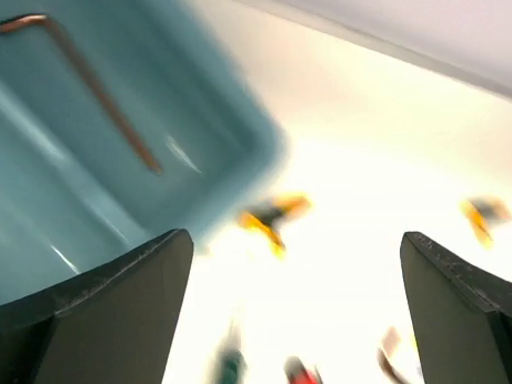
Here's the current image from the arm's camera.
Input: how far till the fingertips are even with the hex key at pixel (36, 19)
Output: 24.7 centimetres
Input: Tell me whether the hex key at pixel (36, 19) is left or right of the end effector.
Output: Left
